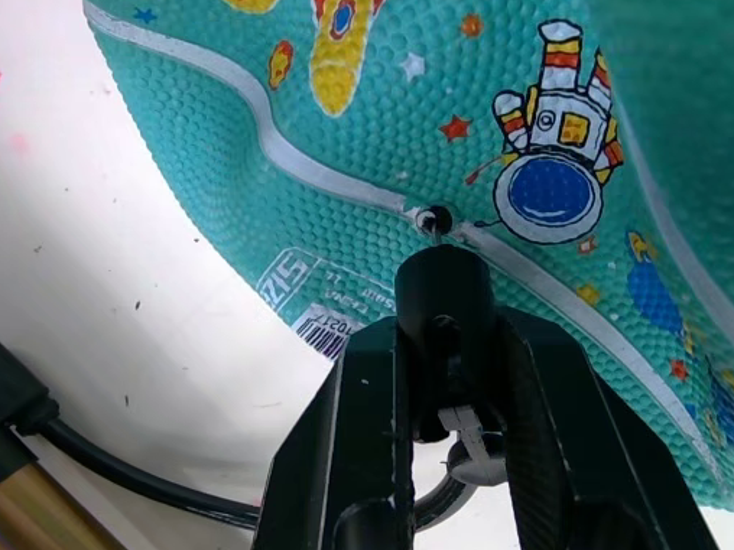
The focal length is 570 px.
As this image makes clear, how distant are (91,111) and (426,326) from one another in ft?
0.536

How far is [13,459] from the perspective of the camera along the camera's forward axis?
6.90 inches

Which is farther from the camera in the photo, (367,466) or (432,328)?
(432,328)

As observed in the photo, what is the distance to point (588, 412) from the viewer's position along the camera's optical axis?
0.068 m

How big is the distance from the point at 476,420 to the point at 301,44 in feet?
0.241

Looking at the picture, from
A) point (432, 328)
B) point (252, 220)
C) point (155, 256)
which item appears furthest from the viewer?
point (155, 256)

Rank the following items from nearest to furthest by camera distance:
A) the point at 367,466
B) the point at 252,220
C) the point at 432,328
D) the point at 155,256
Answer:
the point at 367,466
the point at 432,328
the point at 252,220
the point at 155,256

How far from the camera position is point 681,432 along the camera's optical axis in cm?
10.3

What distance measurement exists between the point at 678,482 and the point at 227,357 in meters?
0.160

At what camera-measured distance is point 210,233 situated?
125 mm

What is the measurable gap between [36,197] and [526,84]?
0.589 feet

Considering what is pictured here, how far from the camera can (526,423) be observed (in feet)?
0.249

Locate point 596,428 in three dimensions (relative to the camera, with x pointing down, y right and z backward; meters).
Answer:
(0.018, 0.028, -0.066)

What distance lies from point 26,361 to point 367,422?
0.181 meters

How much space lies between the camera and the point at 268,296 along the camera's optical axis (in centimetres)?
12.6

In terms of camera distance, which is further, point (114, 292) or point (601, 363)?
point (114, 292)

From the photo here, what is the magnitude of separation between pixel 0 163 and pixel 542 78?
19.2 cm

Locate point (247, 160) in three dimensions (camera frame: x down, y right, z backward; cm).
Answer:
(-2.3, -2.4, -11.7)

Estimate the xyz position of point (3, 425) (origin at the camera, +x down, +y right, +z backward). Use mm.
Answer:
(47, -114, -179)

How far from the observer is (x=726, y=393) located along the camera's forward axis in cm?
7.1

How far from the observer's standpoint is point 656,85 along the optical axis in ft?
0.187

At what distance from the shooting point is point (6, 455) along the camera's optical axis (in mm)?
175
